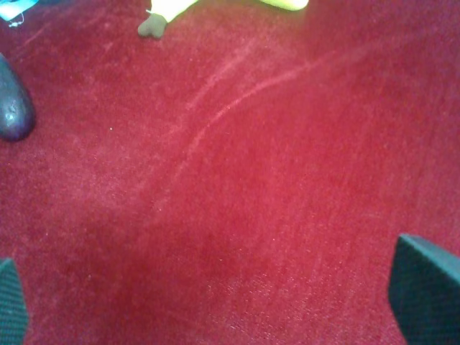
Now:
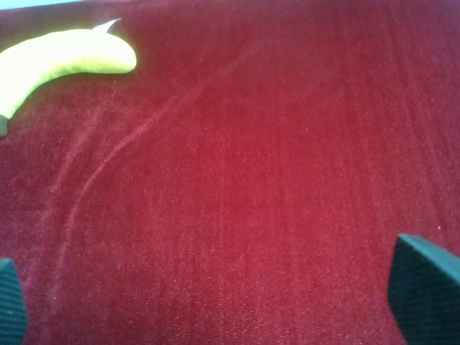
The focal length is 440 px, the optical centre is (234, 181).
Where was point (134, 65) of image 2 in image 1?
[304, 5]
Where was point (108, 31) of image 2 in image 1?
out of view
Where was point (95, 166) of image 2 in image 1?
[232, 97]
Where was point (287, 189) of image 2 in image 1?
[422, 193]
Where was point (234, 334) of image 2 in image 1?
[315, 315]
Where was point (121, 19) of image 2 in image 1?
out of view
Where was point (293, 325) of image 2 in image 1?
[378, 334]
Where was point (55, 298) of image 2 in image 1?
[161, 210]
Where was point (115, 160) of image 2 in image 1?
[253, 98]
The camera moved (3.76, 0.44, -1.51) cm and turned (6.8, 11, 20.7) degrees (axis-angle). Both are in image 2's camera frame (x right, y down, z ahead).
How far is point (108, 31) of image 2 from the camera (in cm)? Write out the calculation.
Same point in image 1: out of view, so can't triangulate
Depth by eye ≈ 57.1 cm
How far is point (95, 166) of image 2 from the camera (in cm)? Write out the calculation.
Same point in image 1: (232, 97)
Lens distortion: small
Without the rotation = (232, 97) rotated by (-6.8, -11, -20.7) degrees = (128, 169)
Disparity in x = 128 - 95 = 33 px
Pixels from centre = 128 - 234 = -106 px
Depth = (focal length * move right - pixels from centre * move ahead) / disparity = (440 * 3.76 - (-106) * (-1.51)) / 33 = (1654.4 - 160.06) / 33 = 1494.34 / 33 = 45.3 cm
